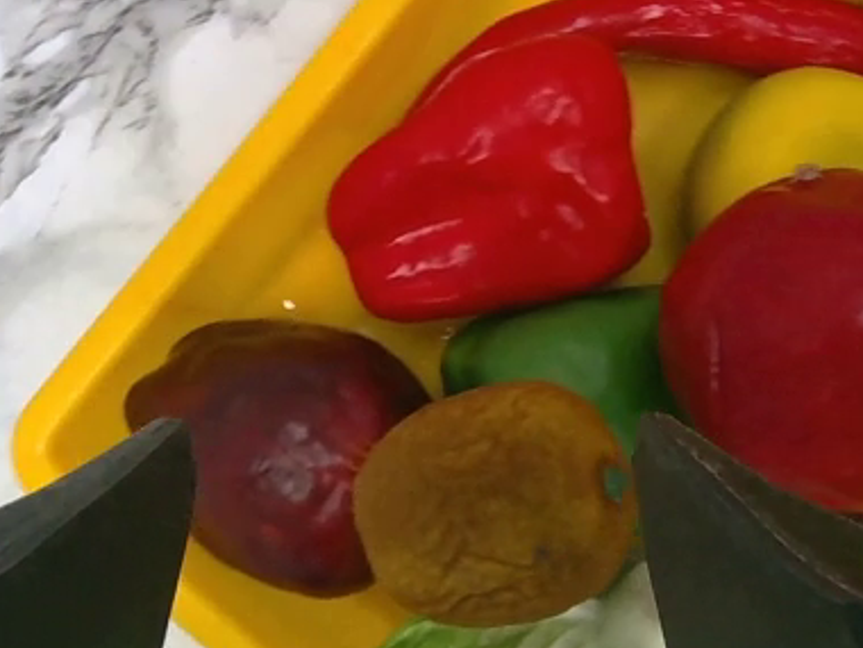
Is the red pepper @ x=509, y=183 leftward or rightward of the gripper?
right
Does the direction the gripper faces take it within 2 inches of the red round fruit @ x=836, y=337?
No.
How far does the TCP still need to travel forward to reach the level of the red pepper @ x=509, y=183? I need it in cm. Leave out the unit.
9.2
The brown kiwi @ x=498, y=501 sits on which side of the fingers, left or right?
right
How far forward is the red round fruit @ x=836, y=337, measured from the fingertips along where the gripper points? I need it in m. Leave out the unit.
0.025
